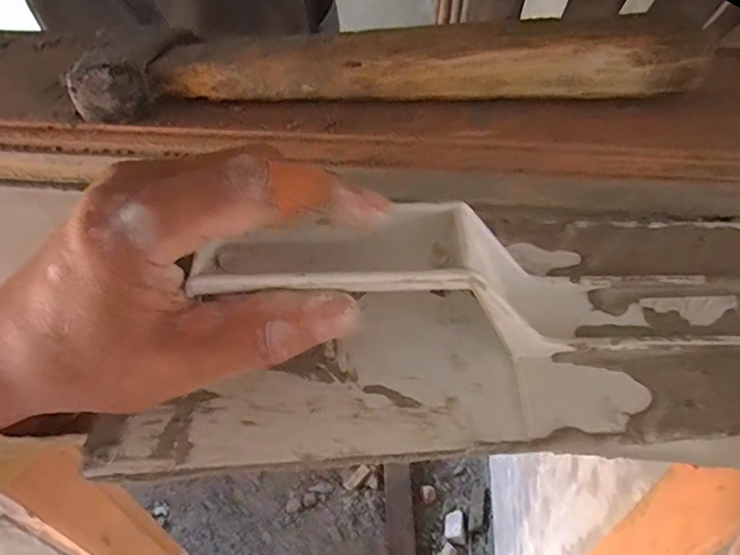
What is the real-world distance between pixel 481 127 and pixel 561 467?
127.0cm

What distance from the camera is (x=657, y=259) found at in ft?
0.759

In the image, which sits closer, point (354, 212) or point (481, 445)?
point (354, 212)

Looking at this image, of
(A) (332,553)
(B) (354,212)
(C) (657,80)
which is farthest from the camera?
(A) (332,553)

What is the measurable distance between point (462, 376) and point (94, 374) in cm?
12.2

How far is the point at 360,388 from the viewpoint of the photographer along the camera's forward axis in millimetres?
204

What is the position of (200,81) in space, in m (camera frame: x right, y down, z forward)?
(-0.077, -0.089, 0.253)

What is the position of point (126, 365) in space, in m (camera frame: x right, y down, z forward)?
(-0.071, 0.026, 0.164)

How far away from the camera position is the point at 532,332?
0.198 metres

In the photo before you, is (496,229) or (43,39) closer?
(496,229)

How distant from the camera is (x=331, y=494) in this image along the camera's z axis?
2449 millimetres

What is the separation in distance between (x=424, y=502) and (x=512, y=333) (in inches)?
94.93

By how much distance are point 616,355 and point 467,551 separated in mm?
2303

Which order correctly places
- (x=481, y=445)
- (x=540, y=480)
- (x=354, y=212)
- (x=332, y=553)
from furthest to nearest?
(x=332, y=553), (x=540, y=480), (x=481, y=445), (x=354, y=212)

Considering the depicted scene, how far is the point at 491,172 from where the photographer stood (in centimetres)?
24.0

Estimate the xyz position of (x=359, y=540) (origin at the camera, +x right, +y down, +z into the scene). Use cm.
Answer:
(-4.6, 110.4, 234.8)

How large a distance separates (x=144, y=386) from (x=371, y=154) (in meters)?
0.134

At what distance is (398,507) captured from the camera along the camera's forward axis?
2.406m

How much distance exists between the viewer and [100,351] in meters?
0.161

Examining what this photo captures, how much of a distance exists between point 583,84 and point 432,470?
8.122 ft

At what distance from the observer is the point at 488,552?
2.197 metres

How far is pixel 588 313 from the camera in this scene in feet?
0.722
